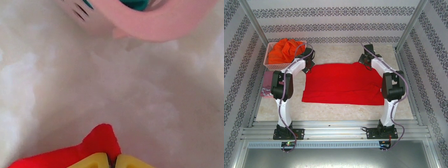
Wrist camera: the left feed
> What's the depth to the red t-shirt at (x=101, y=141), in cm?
I'd estimate 10.5 centimetres.
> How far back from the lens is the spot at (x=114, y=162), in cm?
I'd say 8.7 centimetres.
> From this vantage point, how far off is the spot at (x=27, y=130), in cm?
About 14.5 centimetres.
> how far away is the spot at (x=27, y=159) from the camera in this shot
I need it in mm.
144 millimetres or so.
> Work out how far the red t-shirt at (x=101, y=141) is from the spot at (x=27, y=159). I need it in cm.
My estimate is 6.2 centimetres.
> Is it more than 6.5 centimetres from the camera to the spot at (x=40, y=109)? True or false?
True.
